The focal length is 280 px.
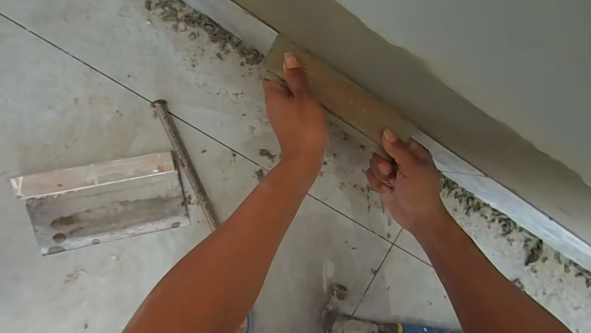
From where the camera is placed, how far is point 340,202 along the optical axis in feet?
1.502

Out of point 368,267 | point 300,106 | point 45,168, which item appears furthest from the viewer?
point 368,267

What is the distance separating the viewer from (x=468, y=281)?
0.305m

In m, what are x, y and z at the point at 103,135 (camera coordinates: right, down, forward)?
(-0.272, -0.043, 0.394)

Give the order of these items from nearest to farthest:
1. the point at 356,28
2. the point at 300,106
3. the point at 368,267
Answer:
1. the point at 356,28
2. the point at 300,106
3. the point at 368,267

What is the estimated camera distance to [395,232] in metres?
0.473

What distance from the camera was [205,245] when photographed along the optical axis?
0.831 feet

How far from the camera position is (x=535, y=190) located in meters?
0.335

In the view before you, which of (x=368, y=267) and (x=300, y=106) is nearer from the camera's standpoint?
(x=300, y=106)

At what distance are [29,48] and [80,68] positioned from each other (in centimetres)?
6.3

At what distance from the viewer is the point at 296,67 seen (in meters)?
0.311

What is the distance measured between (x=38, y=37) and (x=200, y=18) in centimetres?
21.3

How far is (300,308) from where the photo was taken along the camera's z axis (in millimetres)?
455

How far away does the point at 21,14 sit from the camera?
370 mm

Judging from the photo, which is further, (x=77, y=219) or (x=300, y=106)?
(x=77, y=219)

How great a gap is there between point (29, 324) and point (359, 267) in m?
0.493

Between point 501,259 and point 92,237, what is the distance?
68.4 centimetres

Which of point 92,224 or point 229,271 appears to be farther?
point 92,224

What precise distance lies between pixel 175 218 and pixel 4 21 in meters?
0.339

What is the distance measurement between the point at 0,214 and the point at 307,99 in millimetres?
447

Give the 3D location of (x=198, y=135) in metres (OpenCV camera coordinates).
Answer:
(-0.143, -0.046, 0.413)

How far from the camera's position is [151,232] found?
1.348ft

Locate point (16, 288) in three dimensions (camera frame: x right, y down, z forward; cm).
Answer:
(-39.2, 17.0, 39.2)
